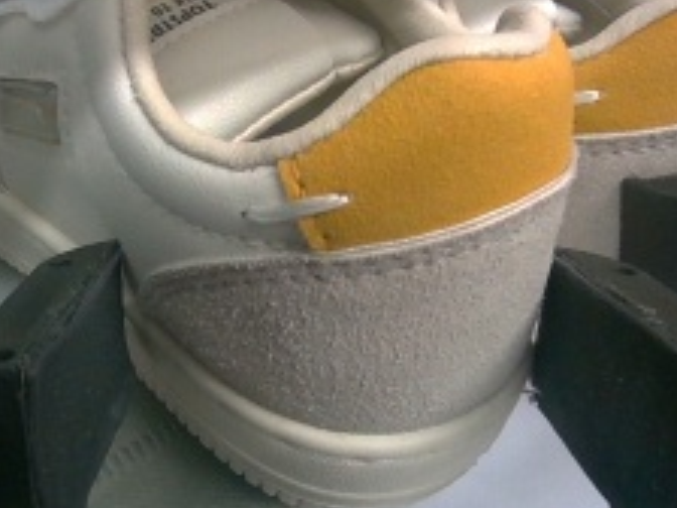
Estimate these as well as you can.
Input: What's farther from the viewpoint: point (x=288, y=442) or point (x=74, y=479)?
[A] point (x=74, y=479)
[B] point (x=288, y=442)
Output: B
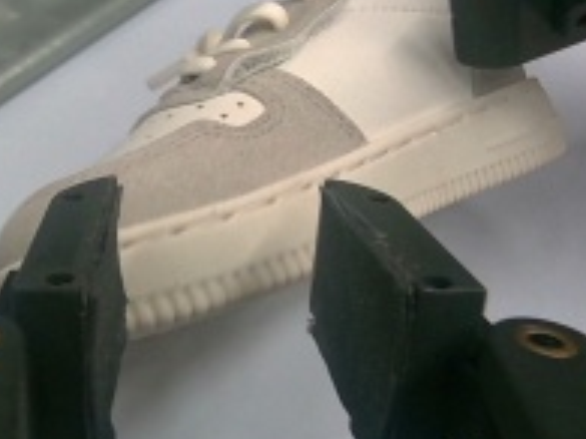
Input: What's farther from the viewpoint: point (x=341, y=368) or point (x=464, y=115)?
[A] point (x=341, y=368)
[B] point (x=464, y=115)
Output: B
